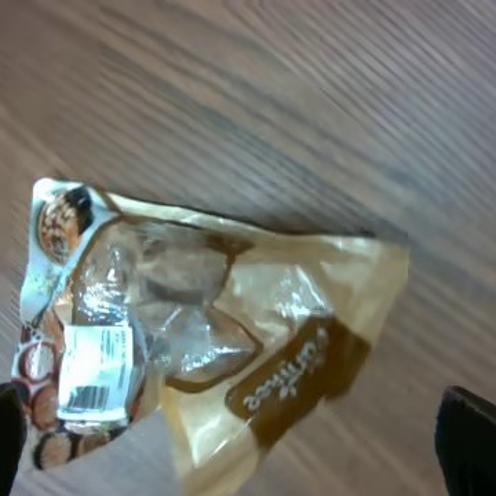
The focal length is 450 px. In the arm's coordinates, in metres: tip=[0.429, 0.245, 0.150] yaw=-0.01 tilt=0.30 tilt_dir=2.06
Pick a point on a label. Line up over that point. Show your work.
Label: at (306, 374)
Where the gripper would land: (267, 268)
Error right in the picture ≈ 0.022 m
Error up in the picture ≈ -0.051 m
Picture right, in the arm's axes = (cos(yaw), sin(yaw)) = (cos(-0.01), sin(-0.01)) = (1.000, -0.010)
Picture up, in the arm's axes = (-sin(yaw), cos(yaw)) = (0.010, 1.000)
Move = error right × picture right + error up × picture up = 0.022 × (1.000, -0.010) + (-0.051) × (0.010, 1.000) = (0.021, -0.051) m
Goal = tip + move = (0.429, 0.245) + (0.021, -0.051) = (0.450, 0.194) m
Length of the move = √(0.021² + (-0.051)²) = 0.055 m
Lined up before the move (within 0.02 m)? 0.055 ≥ 0.02, so no
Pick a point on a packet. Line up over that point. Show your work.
Packet: at (205, 317)
Where the gripper would land: (267, 268)
Error right in the picture ≈ -0.032 m
Error up in the picture ≈ -0.027 m
Picture right, in the arm's axes = (cos(yaw), sin(yaw)) = (cos(-0.01), sin(-0.01)) = (1.000, -0.010)
Picture up, in the arm's axes = (-sin(yaw), cos(yaw)) = (0.010, 1.000)
Move = error right × picture right + error up × picture up = -0.032 × (1.000, -0.010) + (-0.027) × (0.010, 1.000) = (-0.032, -0.027) m
Goal = tip + move = (0.429, 0.245) + (-0.032, -0.027) = (0.397, 0.218) m
Length of the move = √((-0.032)² + (-0.027)²) = 0.042 m
Lined up before the move (within 0.02 m)? 0.042 ≥ 0.02, so no
